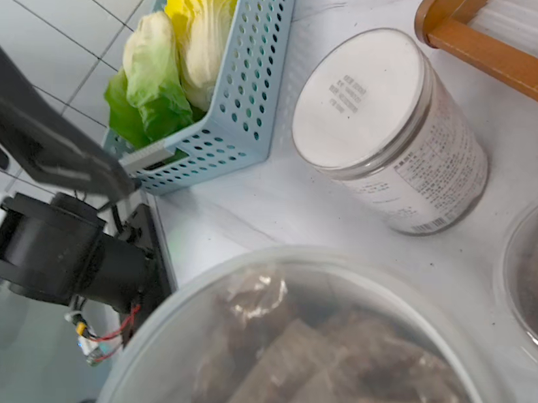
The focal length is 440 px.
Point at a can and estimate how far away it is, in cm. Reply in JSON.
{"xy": [382, 132], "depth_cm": 22.1}
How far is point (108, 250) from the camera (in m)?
0.43
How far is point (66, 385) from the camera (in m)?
0.49
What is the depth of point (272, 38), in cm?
47.5
